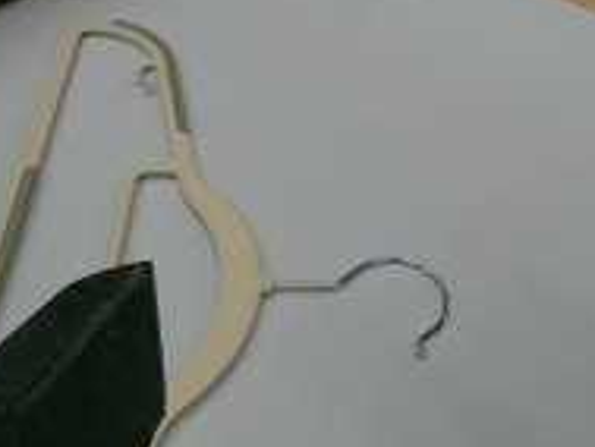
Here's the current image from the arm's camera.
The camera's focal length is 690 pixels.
What's the depth of the surface at (577, 228) in this frame?
(a) 0.316 m
(b) 1.175 m
(c) 0.609 m
(d) 0.164 m
Answer: (a) 0.316 m
Distance of the surface at (297, 385) from the lens?
(a) 0.272 m
(b) 0.429 m
(c) 0.172 m
(d) 0.678 m
Answer: (a) 0.272 m
The surface at (67, 347) nearer to the lens than the surface at (20, 218)?
(a) No
(b) Yes
Answer: (b) Yes
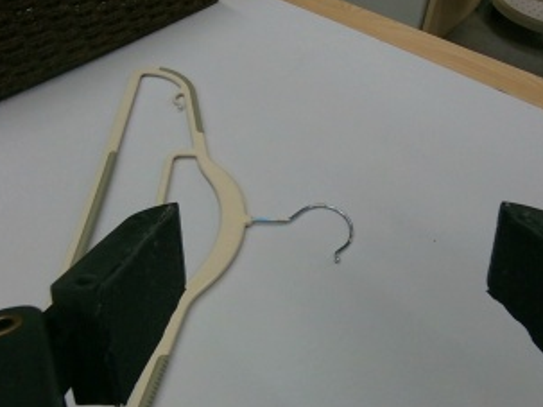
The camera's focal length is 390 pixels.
What's the depth of the surface at (527, 210) in this frame?
(a) 0.018 m
(b) 0.085 m
(c) 0.040 m
Answer: (b) 0.085 m
Distance of the surface at (24, 226) from the lens?
(a) 0.172 m
(b) 0.308 m
(c) 0.096 m
Answer: (b) 0.308 m
The surface at (465, 162) nearer to the lens than the surface at (126, 294)?
(a) Yes
(b) No
Answer: (b) No
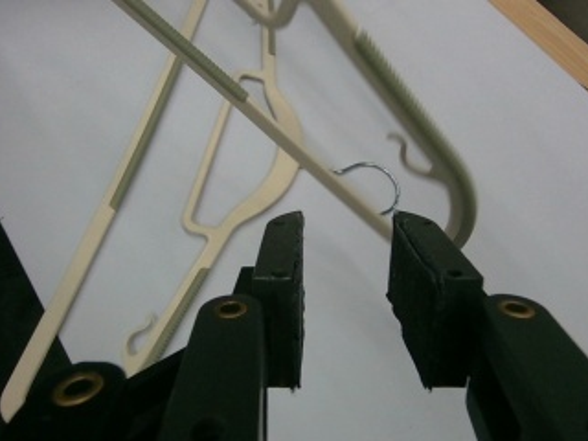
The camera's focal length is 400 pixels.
What's the depth of the surface at (96, 206) in this frame?
(a) 0.777 m
(b) 0.393 m
(c) 0.553 m
(d) 0.280 m
Answer: (d) 0.280 m
Distance of the surface at (192, 267) from the lens?
(a) 0.269 m
(b) 0.151 m
Answer: (a) 0.269 m
The surface at (577, 169) nearer to the lens than the surface at (247, 294)?
(a) No
(b) Yes
Answer: (a) No
